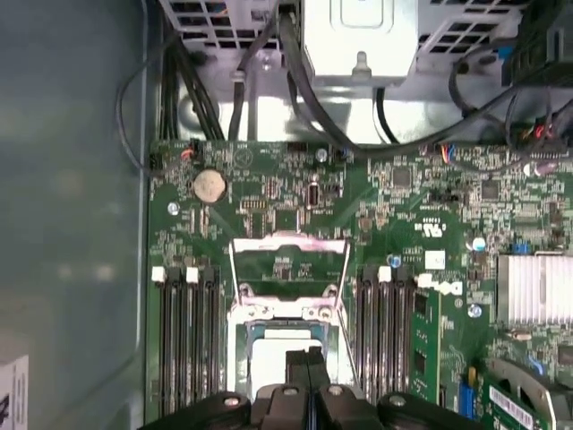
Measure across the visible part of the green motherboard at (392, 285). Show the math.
Real size ≈ 25.5 cm
Edges: (149, 280), (565, 289)
Apparent size = √((565 − 149)² + (289 − 280)²) = 416 px
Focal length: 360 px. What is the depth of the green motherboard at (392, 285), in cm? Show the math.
Depth = focal length × real size ÷ apparent size = 360 × 25.5 ÷ 416 = 22.1 cm
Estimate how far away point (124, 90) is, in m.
0.190
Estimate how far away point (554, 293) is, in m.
0.219
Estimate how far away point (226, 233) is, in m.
0.228
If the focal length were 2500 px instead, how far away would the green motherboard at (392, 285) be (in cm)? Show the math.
Depth = focal length × real size ÷ apparent size = 2500 × 25.5 ÷ 416 = 153.2 cm
